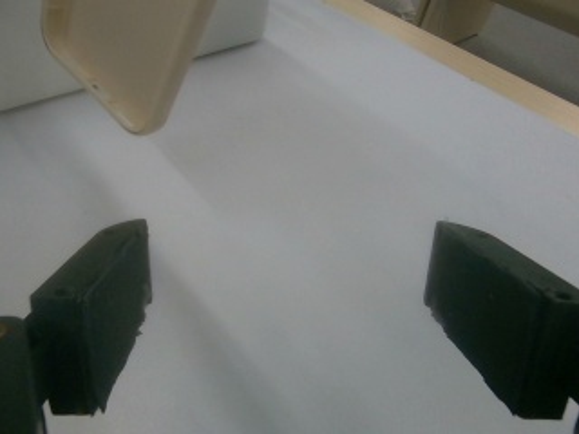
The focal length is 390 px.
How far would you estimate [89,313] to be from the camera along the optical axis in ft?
0.208

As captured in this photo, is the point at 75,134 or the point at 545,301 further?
the point at 75,134

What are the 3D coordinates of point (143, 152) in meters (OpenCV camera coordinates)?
(-0.102, -0.045, 0.267)

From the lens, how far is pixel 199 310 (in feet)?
0.657

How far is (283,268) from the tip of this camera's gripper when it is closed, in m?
0.113

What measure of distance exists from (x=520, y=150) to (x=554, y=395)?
11.76 inches

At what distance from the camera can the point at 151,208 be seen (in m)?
0.237

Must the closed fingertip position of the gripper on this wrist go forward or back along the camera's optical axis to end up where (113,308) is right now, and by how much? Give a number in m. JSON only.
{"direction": "back", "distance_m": 0.040}

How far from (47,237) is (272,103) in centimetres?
19.7

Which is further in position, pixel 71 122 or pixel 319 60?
pixel 319 60

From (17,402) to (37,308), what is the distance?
1.9 centimetres

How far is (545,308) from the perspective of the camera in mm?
68

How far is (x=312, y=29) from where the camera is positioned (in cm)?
41.7

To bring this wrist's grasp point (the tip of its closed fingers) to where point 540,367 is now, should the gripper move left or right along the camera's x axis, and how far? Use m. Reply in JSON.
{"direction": "right", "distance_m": 0.044}

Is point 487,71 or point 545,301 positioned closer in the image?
point 545,301

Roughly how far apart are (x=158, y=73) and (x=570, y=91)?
2164mm

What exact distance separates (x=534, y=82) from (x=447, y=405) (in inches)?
81.23

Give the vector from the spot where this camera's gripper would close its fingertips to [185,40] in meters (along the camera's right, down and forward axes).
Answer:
(-0.040, -0.077, 0.041)

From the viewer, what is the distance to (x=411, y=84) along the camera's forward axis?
0.370 meters

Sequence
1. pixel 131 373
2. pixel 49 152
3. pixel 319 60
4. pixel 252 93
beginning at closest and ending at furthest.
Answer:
pixel 131 373 < pixel 49 152 < pixel 252 93 < pixel 319 60

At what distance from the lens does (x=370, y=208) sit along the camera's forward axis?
26.2cm

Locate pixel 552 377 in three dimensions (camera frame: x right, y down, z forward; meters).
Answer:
(0.044, 0.027, 0.071)

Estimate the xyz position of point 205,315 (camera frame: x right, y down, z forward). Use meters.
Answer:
(-0.043, 0.051, 0.199)

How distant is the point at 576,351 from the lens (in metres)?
0.070

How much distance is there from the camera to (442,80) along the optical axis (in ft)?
1.252

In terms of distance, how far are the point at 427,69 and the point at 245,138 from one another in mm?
211

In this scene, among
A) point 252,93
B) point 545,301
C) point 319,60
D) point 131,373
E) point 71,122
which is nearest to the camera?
point 545,301
